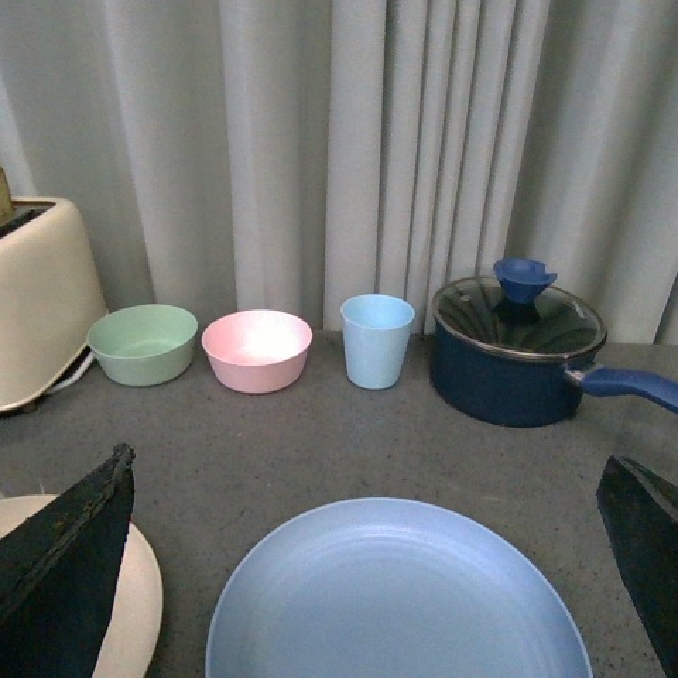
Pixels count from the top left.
Would you say the light blue plate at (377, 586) is left or right of the gripper?
a: right
b: left
-> a: right
tcp to the light blue plate along the approach axis, how far
a: 362 mm
b: 174 mm
-> b: 174 mm
